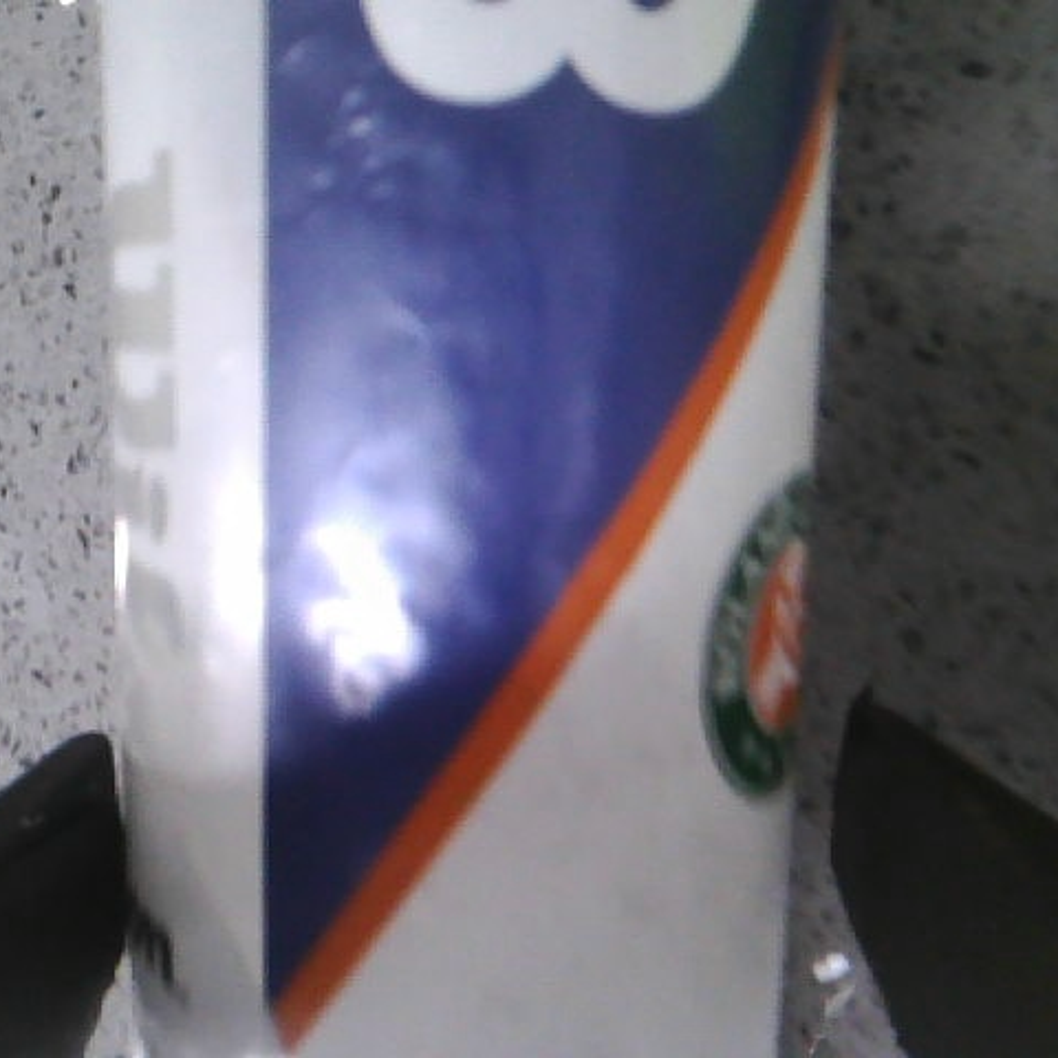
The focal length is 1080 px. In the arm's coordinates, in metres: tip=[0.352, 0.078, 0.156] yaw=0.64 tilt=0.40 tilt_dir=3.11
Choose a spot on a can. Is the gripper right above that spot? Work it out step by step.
Can: at (470, 265)
Where the gripper would land: (482, 799)
Gap right in the image ≈ 0.012 m
Gap up in the image ≈ 0.053 m
Image right, in the arm's axes = (cos(yaw), sin(yaw)) = (cos(0.64), sin(0.64)) = (0.802, 0.597)
Image up, in the arm's axes = (-sin(yaw), cos(yaw)) = (-0.597, 0.802)
Move = gap right × image right + gap up × image up = 0.012 × (0.802, 0.597) + 0.053 × (-0.597, 0.802) = (-0.022, 0.050) m
Target = tip + move = (0.352, 0.078) + (-0.022, 0.050) = (0.330, 0.128) m
Distance to move = √((-0.022)² + 0.050²) = 0.055 m
Lined up (within 0.02 m)? 0.055 ≥ 0.02, so no
